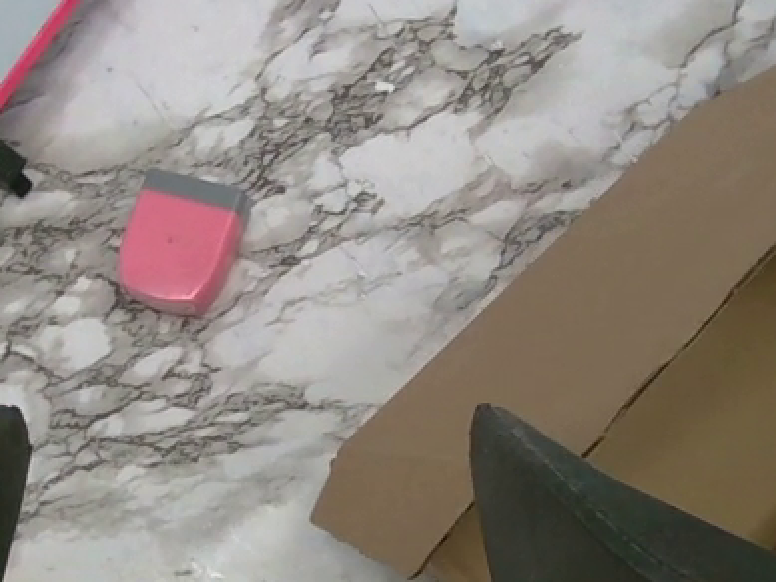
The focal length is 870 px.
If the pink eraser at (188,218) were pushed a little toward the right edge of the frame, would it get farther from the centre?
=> no
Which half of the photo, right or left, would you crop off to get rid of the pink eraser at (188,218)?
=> left
